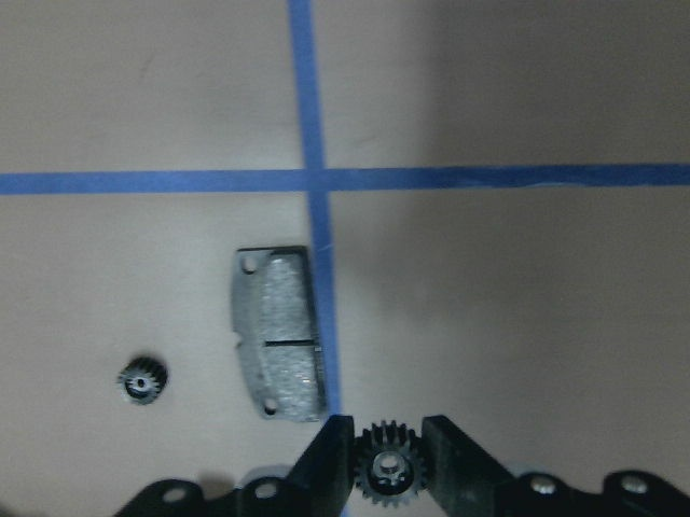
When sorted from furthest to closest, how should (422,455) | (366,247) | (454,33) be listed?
(366,247) → (454,33) → (422,455)

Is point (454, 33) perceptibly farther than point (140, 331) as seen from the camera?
No

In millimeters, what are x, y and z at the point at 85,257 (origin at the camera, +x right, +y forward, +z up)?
(-124, 237, 1)

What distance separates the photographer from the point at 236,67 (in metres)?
0.214

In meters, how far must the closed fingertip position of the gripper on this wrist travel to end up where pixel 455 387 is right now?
0.098

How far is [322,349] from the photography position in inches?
9.54

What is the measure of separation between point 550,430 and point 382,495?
0.152 meters

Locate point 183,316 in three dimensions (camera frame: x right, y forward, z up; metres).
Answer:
(-0.080, 0.243, -0.027)

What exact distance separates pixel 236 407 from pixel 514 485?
175 mm

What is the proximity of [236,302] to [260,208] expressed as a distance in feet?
0.151

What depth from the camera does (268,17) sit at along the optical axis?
208mm

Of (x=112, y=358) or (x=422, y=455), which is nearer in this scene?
(x=422, y=455)

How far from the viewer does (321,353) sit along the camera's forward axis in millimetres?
241

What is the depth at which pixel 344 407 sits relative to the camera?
10.00 inches

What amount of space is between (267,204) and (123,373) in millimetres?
110

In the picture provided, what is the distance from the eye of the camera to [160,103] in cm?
21.8

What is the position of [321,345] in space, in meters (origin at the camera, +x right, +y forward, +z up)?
(-0.013, 0.244, -0.041)

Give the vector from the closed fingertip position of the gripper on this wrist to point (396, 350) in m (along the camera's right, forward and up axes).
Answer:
(0.011, 0.085, 0.013)

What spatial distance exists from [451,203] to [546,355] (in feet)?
0.294

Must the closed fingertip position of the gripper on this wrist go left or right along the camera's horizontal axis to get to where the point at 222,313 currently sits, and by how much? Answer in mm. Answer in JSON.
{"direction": "left", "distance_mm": 73}

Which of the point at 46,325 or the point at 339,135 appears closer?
the point at 339,135

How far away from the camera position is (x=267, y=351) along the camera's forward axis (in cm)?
23.9

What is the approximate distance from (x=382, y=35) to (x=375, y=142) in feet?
0.144

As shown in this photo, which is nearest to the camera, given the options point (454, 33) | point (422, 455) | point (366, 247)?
point (422, 455)

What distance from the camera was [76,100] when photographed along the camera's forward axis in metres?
0.219

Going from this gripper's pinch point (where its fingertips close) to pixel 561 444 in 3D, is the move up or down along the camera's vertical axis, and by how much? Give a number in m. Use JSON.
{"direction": "down", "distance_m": 0.037}

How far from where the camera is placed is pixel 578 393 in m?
0.248
